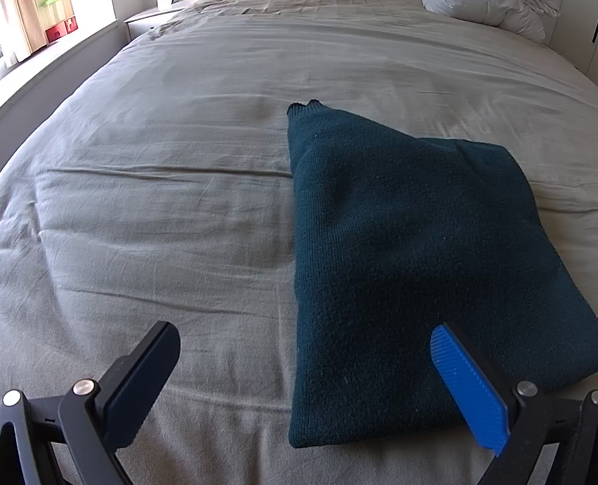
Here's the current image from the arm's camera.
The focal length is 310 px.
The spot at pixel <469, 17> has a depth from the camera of 0.824 meters.
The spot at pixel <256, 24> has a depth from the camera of 0.619 meters.
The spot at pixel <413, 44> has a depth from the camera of 0.541 meters.
